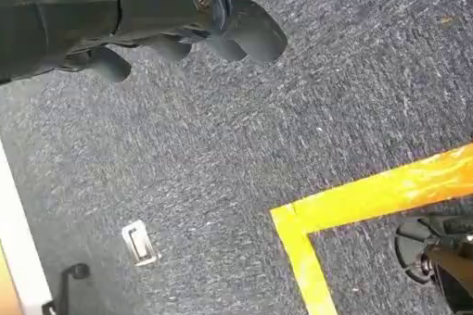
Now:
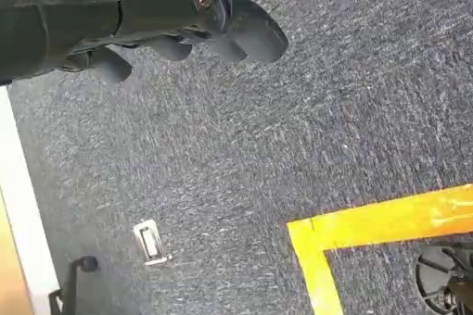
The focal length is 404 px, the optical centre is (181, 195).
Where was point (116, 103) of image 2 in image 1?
[98, 107]
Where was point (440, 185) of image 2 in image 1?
[411, 158]
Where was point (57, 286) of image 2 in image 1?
[49, 297]
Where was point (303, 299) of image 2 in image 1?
[291, 284]
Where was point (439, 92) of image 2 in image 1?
[403, 68]
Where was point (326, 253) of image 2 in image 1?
[310, 236]
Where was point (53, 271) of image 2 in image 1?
[45, 282]
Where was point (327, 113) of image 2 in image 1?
[301, 98]
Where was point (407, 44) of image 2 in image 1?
[370, 24]
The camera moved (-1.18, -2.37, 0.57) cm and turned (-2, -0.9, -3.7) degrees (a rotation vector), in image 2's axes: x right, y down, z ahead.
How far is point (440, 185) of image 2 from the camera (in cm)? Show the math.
Match in image 1: (411, 158)
Lens distortion: small
Corrected for the turn = (411, 158) rotated by (2, 0.9, 3.7) degrees = (423, 159)
Shift in y = 159 − 185 = -26 px
Pixels from centre = 159 − 195 = -36 px
Depth = (focal length × move down − pixels from centre × move ahead) ÷ shift = (404 × (-2.37) − (-36) × 0.57) ÷ (-26) = (-957.48 − (-20.52)) ÷ (-26) = -936.96 ÷ (-26) = 36.0 cm
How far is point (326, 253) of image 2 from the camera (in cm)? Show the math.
Match in image 1: (310, 236)
Lens distortion: small
Corrected for the turn = (310, 236) rotated by (2, 0.9, 3.7) degrees = (314, 230)
Shift in y = 230 − 253 = -23 px
Pixels from centre = 230 − 195 = 35 px
Depth = (focal length × move down − pixels from centre × move ahead) ÷ shift = (404 × (-2.37) − 35 × 0.57) ÷ (-23) = (-957.48 − 19.95) ÷ (-23) = -977.43 ÷ (-23) = 42.5 cm
